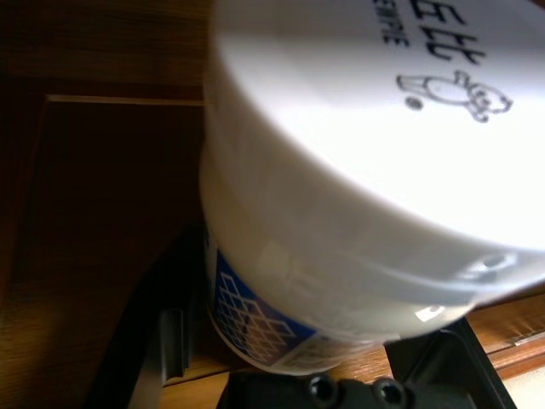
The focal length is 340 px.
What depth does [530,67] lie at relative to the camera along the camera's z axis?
0.05 metres

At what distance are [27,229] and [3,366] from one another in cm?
4.0

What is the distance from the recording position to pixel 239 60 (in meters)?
0.05

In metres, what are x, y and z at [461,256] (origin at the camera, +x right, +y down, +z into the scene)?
(0.024, 0.007, 0.042)

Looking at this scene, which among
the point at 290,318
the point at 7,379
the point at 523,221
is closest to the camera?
the point at 523,221

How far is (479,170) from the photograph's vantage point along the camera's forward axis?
0.04 meters

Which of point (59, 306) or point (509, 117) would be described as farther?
point (59, 306)

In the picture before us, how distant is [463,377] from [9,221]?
0.13 metres

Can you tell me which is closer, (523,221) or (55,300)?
(523,221)

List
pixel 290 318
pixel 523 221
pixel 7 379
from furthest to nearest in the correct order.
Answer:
pixel 7 379, pixel 290 318, pixel 523 221

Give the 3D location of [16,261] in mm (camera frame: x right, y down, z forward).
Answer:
(-77, 17, 99)

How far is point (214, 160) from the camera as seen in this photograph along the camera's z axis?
0.06 meters

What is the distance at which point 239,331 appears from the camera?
0.07 metres

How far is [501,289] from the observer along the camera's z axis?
0.05 meters

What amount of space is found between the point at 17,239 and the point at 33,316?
0.03 meters

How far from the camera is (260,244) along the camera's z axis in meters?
0.06

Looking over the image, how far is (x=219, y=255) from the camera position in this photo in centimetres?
6.3

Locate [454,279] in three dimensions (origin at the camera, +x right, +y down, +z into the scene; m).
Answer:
(0.026, 0.011, 0.047)

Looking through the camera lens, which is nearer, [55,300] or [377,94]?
[377,94]

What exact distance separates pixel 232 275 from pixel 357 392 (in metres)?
0.03

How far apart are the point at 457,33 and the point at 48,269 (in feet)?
0.39

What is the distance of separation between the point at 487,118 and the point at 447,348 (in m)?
0.05

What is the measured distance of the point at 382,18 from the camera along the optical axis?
55mm
